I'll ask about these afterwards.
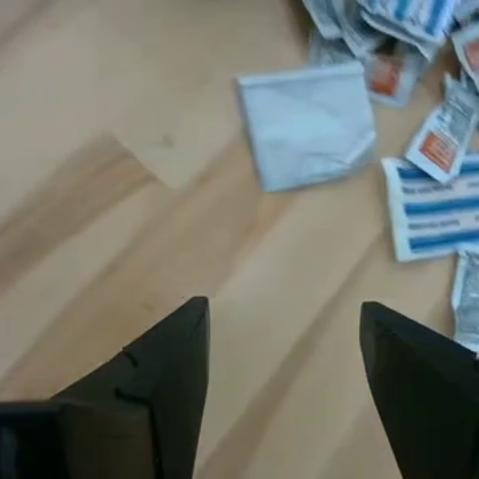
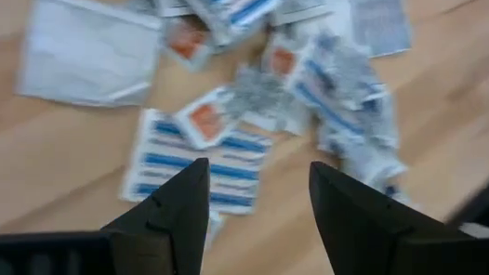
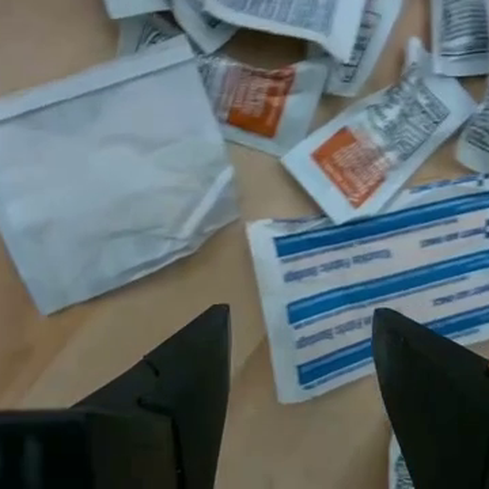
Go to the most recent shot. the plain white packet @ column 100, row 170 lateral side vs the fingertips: left
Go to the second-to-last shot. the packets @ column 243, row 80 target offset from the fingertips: left: 6 mm / up: 13 mm / forward: 100 mm
